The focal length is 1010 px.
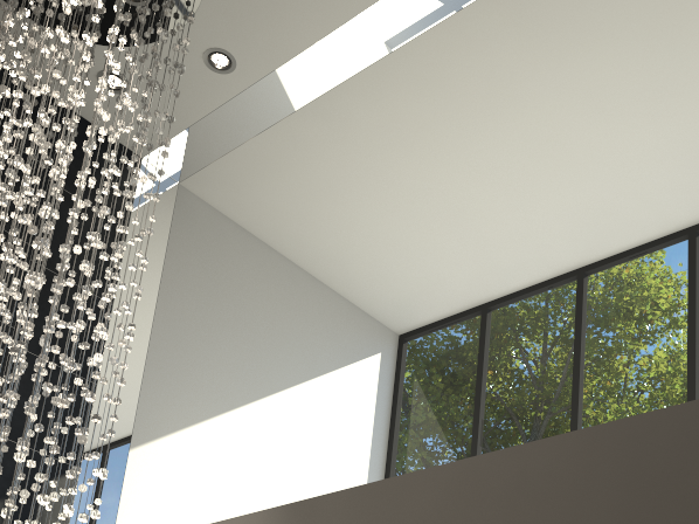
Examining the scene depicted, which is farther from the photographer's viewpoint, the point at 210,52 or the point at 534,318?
the point at 534,318

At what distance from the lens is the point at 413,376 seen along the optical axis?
837cm

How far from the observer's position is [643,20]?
5.82 m

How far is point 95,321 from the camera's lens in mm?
6492

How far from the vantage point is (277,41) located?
248 inches

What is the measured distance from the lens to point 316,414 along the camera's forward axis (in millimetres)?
7646

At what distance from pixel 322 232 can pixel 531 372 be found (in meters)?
1.82

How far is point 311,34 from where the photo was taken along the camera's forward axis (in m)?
6.21

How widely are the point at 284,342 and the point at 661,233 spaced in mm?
2772

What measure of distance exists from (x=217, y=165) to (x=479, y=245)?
1888 mm

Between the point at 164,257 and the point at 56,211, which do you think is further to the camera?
the point at 164,257

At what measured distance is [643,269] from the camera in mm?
7229

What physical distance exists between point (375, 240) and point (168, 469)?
231cm

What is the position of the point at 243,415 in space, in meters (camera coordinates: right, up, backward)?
(-0.75, -1.04, -7.11)

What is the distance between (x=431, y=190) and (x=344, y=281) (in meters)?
1.32

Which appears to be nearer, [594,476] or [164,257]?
[594,476]

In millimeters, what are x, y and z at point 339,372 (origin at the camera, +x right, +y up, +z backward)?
(-84, -831, -7995)

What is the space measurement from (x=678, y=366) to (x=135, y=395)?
11.5 feet

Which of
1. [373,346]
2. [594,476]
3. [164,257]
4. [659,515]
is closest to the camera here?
[659,515]

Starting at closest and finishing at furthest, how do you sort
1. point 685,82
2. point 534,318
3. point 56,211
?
point 56,211 → point 685,82 → point 534,318

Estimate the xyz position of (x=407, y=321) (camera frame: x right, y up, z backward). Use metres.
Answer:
(0.47, -0.47, -8.51)

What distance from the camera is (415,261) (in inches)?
308

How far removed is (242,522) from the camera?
204 inches
